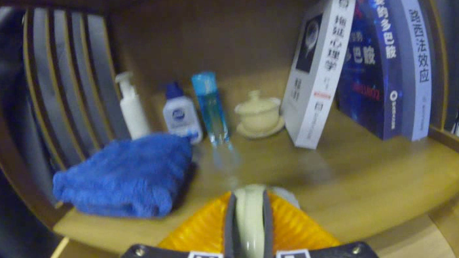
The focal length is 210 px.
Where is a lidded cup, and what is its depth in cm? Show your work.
Position in the image: (258, 114)
Endpoints: (236, 117), (279, 111)
Size in the image = sqrt((279 - 236)^2 + (117 - 111)^2) = 43 px
Actual size ≈ 7.4 cm
Distance from the camera = focal length * actual size / size in the image = 210 * 7.4 / 43 = 36.1 cm
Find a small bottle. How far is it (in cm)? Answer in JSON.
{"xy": [181, 116], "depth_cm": 38.8}
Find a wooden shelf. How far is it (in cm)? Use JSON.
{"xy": [383, 178], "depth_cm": 19.5}
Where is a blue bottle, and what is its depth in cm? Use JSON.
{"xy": [211, 108], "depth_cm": 36.8}
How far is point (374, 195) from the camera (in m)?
0.175
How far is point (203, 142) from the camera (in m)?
0.404
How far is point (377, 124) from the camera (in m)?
0.284
